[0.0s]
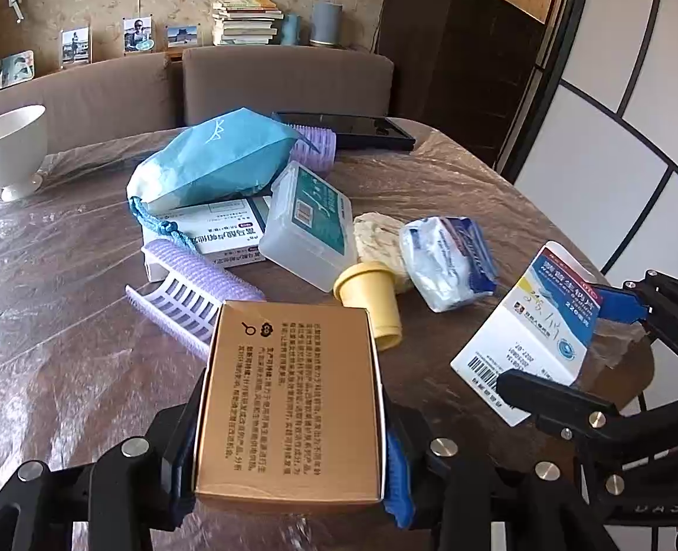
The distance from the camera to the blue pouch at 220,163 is 21 centimeters.
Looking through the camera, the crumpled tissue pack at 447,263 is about 20 centimeters away.
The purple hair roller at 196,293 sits 16 centimeters from the camera.
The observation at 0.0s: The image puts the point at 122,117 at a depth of 104 centimeters.
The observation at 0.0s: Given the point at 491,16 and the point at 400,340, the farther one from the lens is the point at 491,16.
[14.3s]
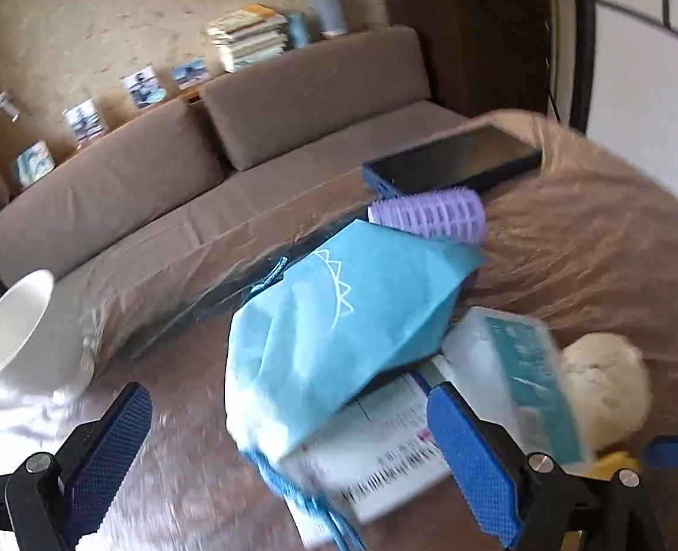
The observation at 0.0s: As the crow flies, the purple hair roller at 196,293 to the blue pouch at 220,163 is 9 centimeters.
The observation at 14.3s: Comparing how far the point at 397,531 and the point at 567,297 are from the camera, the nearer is the point at 397,531.
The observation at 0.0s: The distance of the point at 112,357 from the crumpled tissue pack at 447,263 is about 19 centimeters.
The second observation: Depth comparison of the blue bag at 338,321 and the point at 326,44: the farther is the point at 326,44.
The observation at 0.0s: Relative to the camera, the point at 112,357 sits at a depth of 15 centimeters.
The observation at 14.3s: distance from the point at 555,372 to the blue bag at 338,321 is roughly 10 centimeters
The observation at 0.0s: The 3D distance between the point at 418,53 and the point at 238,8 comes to 81 centimeters.
